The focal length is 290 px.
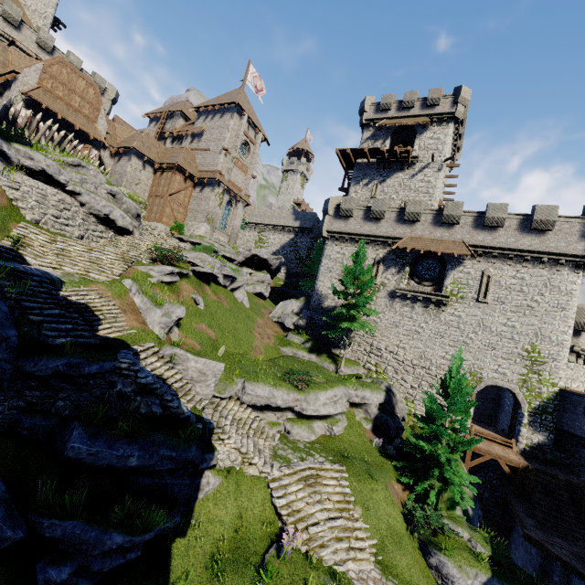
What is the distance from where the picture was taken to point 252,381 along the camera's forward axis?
16047 millimetres

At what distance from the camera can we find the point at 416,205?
25.2 meters

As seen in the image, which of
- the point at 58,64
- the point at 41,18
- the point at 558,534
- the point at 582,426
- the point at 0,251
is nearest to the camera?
the point at 0,251

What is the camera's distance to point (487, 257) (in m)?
23.1

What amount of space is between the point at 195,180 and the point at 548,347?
35.7 metres

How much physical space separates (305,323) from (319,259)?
39.0ft

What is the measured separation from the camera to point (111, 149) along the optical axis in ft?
98.8

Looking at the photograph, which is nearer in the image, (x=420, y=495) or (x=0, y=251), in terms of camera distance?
(x=0, y=251)

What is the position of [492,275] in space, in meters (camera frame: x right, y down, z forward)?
(15.48, -1.31, 22.67)

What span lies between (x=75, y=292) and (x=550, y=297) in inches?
1156

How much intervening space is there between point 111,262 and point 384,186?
2851 centimetres

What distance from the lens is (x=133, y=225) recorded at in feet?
74.0

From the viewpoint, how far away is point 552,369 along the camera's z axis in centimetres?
2033

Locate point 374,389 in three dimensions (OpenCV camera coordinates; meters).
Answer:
(5.52, 6.57, 19.73)

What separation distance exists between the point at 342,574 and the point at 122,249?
2136 centimetres

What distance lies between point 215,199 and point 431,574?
3358cm

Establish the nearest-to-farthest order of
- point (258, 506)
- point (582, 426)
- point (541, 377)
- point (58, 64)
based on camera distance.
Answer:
point (258, 506) → point (582, 426) → point (541, 377) → point (58, 64)

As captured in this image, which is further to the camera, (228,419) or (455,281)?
(455,281)

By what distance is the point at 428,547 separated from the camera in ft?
41.5

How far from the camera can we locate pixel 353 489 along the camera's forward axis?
533 inches

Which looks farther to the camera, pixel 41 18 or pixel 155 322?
pixel 41 18

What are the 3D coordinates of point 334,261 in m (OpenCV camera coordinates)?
(4.05, -2.99, 28.52)

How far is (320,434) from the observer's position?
55.9 feet
